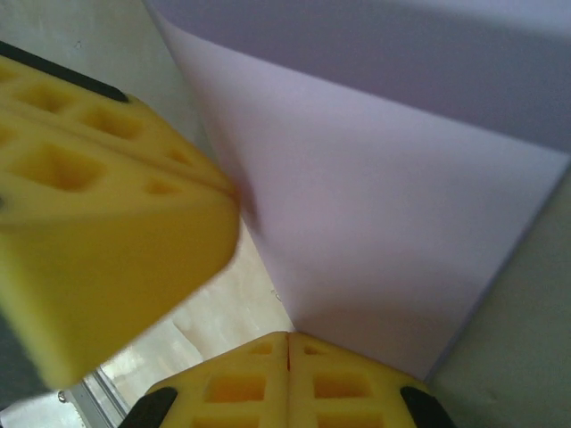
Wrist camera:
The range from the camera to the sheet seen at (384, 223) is 5.7 cm.
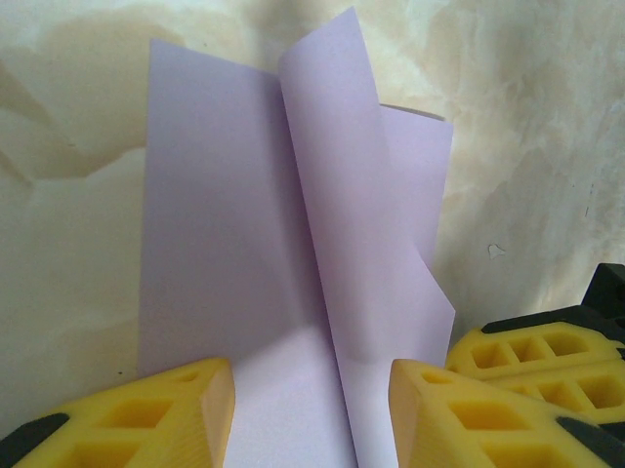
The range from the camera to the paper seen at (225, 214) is 8.7 cm.
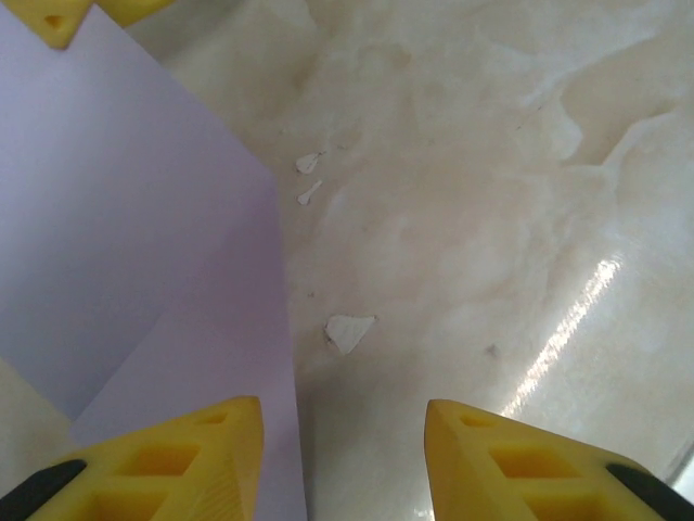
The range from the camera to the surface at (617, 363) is 12.7 cm.
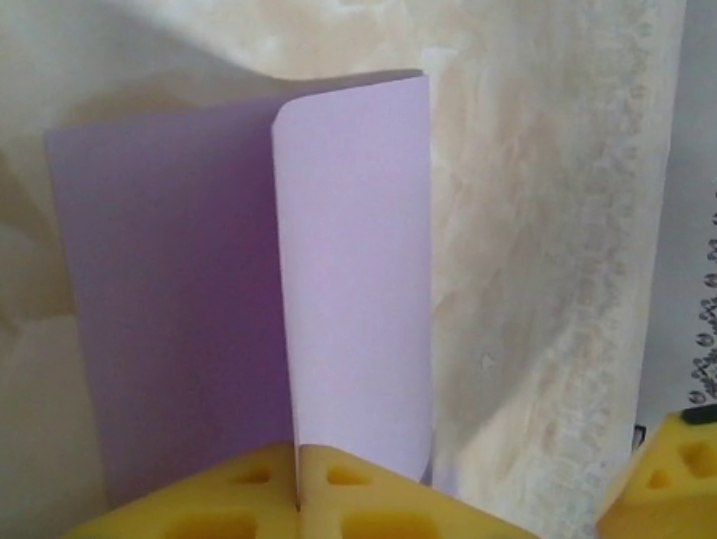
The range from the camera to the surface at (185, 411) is 9.3 cm.
